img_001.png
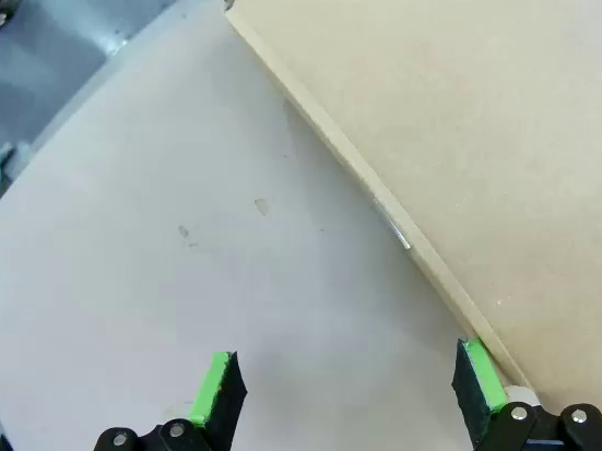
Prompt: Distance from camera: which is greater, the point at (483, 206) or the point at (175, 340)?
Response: point at (175, 340)

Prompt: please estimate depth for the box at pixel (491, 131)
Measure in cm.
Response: 11.3

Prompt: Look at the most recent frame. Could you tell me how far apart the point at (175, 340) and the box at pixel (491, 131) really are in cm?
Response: 23.7

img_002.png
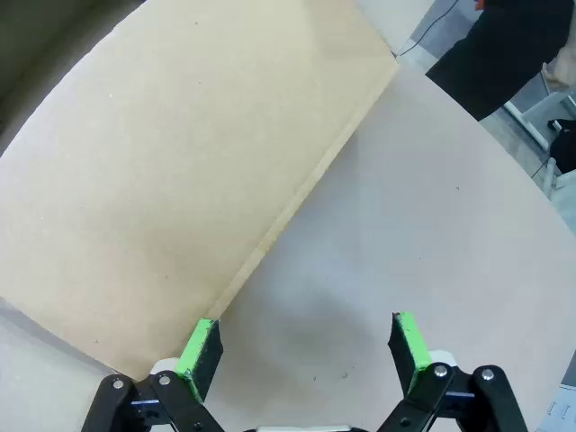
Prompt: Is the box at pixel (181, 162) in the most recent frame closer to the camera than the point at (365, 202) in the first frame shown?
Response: yes

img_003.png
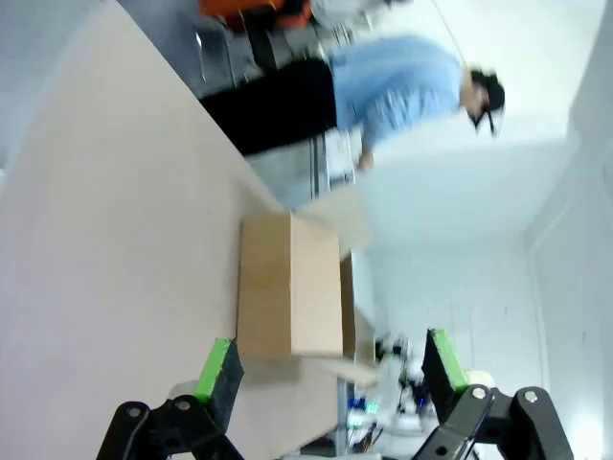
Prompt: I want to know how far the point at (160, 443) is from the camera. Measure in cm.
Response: 9.0

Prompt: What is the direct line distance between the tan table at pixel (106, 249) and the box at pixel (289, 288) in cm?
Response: 32.9

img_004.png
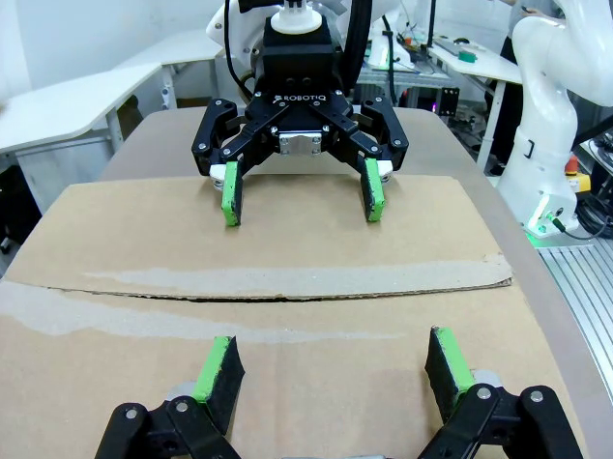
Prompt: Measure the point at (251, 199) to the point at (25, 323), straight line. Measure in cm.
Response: 17.5

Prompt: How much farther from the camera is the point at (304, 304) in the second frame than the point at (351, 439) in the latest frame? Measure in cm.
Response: 14.0

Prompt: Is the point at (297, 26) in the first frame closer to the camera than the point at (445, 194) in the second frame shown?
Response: yes

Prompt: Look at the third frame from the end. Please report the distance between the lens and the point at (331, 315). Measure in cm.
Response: 26.0

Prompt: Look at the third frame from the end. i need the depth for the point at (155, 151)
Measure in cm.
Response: 12.3

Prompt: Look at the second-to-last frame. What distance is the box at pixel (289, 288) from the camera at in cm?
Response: 59.0

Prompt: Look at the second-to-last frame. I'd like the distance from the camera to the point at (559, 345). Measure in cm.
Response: 245.1

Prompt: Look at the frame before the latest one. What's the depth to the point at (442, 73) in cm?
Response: 120.9

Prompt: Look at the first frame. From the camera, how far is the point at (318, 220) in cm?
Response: 25.0

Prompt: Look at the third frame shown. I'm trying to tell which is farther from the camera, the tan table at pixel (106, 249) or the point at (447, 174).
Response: point at (447, 174)

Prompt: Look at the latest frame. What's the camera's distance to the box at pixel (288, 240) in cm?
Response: 21.8

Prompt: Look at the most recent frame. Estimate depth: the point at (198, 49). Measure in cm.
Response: 158.0

